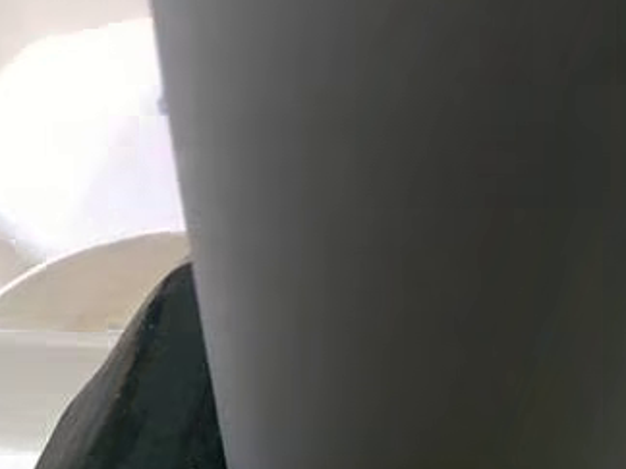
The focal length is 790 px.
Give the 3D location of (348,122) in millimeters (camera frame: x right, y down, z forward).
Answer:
(2, -7, 49)

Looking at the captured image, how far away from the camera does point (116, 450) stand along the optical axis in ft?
0.199

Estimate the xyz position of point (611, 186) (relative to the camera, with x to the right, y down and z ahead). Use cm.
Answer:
(1.8, -0.3, 4.7)

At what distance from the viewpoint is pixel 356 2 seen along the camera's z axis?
0.044m

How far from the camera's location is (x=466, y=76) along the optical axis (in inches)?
1.77

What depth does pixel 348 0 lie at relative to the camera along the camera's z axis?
4.5 centimetres

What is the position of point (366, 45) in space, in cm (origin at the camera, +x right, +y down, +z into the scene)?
(0.3, -1.1, 4.6)

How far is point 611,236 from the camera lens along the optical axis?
0.159ft

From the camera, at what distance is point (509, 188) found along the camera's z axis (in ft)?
0.157

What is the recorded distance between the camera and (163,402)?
6.3 cm

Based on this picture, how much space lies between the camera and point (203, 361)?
6.6cm

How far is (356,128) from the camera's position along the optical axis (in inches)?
1.92
